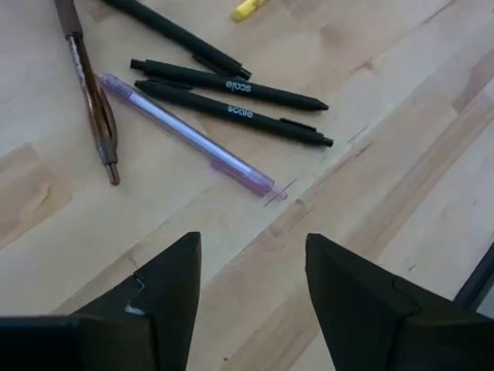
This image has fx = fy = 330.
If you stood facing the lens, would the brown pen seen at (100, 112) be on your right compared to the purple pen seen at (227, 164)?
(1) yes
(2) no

(1) yes

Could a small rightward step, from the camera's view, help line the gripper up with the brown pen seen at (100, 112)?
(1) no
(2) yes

(1) no

